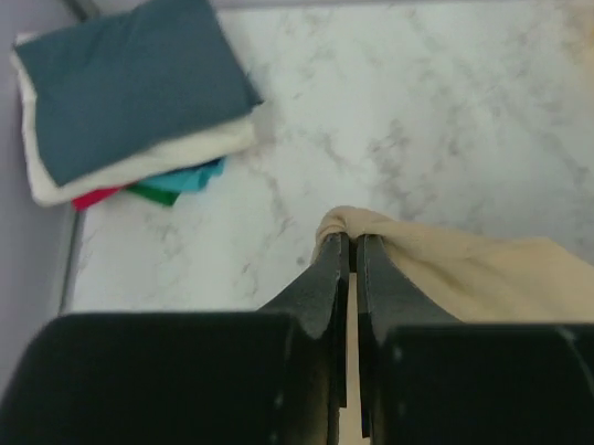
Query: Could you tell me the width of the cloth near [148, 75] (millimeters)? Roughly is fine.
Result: 236
